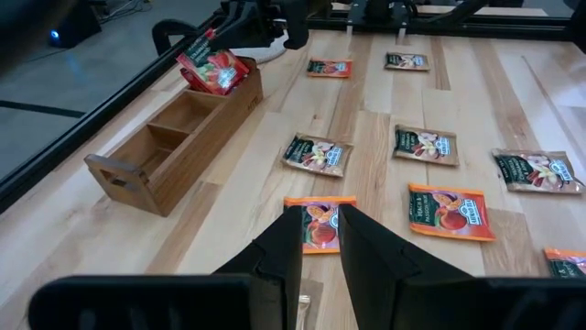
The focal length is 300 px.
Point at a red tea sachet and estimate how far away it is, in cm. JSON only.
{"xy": [216, 68], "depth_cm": 39.5}
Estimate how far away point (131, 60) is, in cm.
253.3
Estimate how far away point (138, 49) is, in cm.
270.3
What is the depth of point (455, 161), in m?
0.340
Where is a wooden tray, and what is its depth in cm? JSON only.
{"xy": [196, 137], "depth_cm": 32.7}
